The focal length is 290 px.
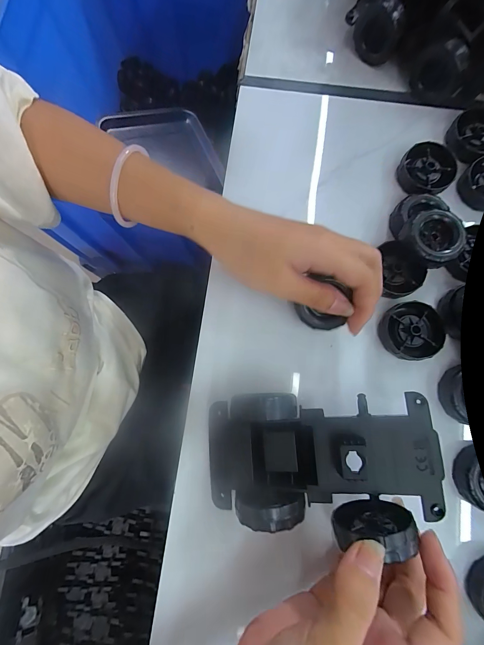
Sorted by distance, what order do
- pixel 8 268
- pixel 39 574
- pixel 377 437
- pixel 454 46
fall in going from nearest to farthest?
pixel 377 437 < pixel 8 268 < pixel 454 46 < pixel 39 574

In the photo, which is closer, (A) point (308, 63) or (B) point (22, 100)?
(B) point (22, 100)

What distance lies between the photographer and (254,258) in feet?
0.643

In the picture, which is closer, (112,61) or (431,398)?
(431,398)

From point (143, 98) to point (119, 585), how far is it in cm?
121.5

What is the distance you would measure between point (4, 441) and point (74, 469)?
14.3 cm

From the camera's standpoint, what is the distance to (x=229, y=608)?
20.7 centimetres

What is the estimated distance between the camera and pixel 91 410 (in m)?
0.354

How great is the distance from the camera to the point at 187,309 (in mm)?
480

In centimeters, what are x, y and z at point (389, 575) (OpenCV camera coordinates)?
(9.4, 16.1, 18.6)

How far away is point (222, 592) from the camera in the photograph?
20.8 cm

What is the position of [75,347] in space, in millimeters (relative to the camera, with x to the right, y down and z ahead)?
(-166, 25, 290)

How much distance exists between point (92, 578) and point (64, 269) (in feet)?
2.491

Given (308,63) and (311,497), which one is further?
(308,63)

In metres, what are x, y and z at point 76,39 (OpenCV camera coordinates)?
(-0.415, -0.709, 0.727)

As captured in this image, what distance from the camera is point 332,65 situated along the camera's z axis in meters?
0.298

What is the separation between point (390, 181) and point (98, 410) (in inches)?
15.82

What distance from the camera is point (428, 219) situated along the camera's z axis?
0.760ft

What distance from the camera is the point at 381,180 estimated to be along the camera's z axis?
0.883ft

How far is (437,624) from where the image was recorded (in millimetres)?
150

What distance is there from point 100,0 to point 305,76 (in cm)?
73.4

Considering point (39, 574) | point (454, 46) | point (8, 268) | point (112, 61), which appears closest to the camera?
point (8, 268)
